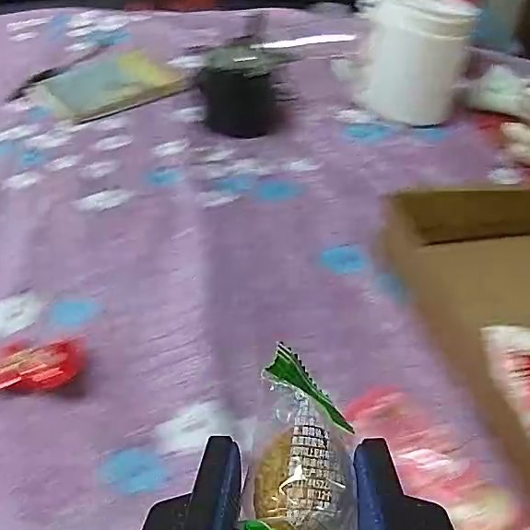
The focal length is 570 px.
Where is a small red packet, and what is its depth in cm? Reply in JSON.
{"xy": [35, 366], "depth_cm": 22.2}
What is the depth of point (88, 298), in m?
0.267
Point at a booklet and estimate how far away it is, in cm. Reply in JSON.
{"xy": [113, 85], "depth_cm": 42.4}
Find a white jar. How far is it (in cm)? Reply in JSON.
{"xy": [418, 57], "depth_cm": 41.4}
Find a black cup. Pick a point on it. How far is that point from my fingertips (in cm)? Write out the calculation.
Where the fingertips would meet: pixel (292, 452), depth ≈ 13.1 cm
Black cup: pixel (242, 94), depth ≈ 37.7 cm
Ahead = object depth - fingertip depth = 37.7 - 13.1 = 24.6 cm
Right of the fingertips ≈ -3.5 cm
Down from the fingertips ≈ -18.2 cm
Distance = √(ahead² + right² + down²) = √(24.6² + (-3.5)² + (-18.2)²) = 30.8 cm
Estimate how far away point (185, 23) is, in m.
0.544
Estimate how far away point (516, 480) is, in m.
0.226
